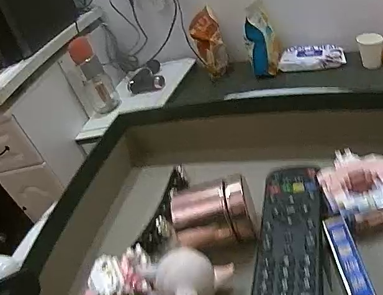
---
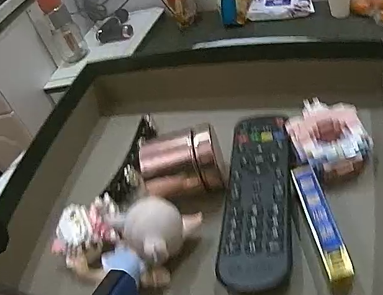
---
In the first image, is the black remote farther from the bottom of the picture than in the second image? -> no
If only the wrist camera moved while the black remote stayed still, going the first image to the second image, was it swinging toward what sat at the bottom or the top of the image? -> the bottom
